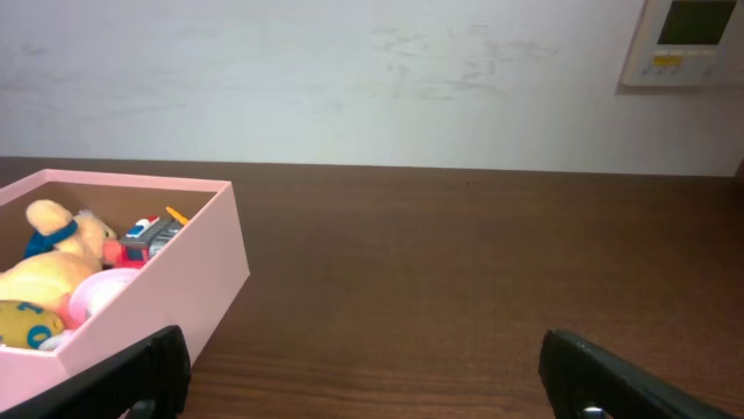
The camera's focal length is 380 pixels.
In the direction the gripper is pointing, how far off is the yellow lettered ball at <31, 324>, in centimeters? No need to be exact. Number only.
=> 12
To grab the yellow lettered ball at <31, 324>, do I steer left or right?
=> left
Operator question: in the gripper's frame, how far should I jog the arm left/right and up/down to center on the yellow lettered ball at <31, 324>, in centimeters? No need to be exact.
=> 22 left; 10 down
